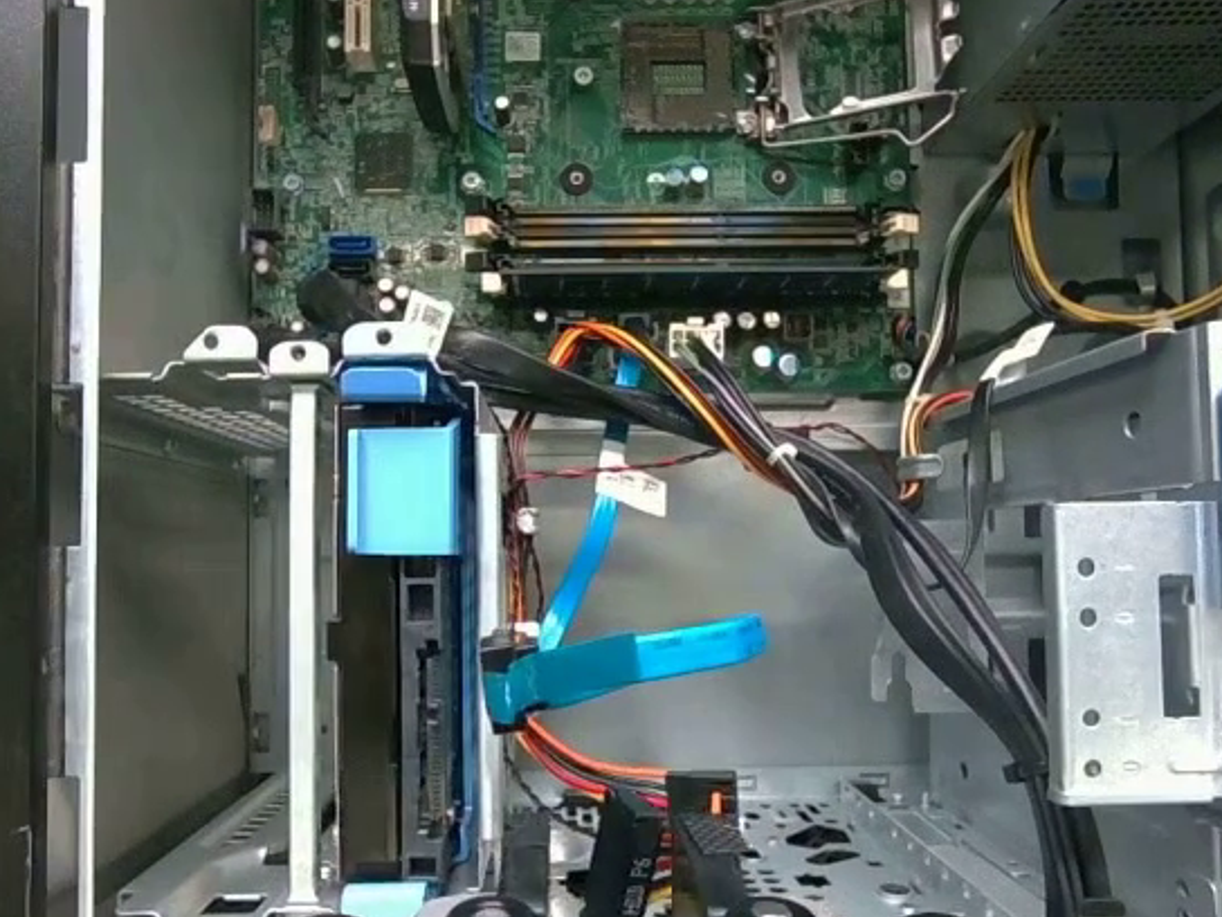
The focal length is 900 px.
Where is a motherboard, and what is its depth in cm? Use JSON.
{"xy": [515, 142], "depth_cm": 32.8}
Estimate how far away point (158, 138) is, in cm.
23.7
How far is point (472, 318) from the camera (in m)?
0.326
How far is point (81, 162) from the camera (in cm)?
17.5
